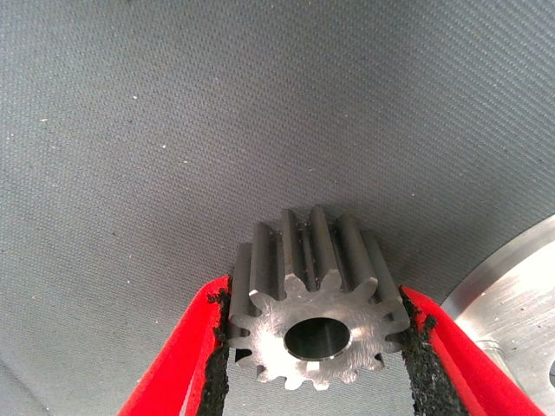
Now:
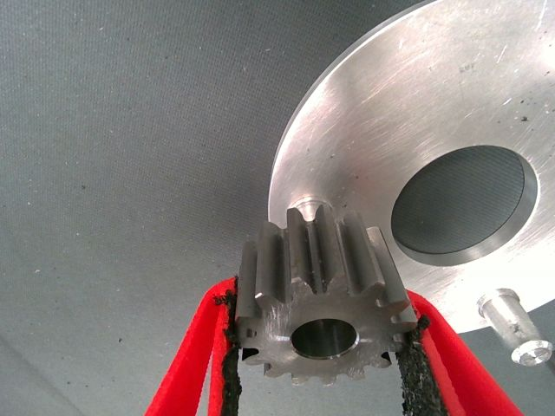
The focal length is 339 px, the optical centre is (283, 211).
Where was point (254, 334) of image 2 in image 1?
on the gripper
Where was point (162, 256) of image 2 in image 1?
hidden
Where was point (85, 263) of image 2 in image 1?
hidden
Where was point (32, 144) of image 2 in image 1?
[181, 272]
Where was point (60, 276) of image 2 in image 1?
hidden
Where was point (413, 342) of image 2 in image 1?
on the gripper
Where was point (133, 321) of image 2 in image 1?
out of view
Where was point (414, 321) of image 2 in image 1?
on the gripper
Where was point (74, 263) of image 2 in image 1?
hidden
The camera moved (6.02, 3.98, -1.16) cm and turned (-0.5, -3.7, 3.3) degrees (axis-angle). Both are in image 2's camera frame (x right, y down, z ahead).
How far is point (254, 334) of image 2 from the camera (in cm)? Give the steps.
Match in image 1: it moves with the camera, so can't triangulate
Depth ≈ 7.6 cm
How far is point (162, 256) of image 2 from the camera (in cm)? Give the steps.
Match in image 1: hidden, so can't triangulate
Depth ≈ 13.4 cm
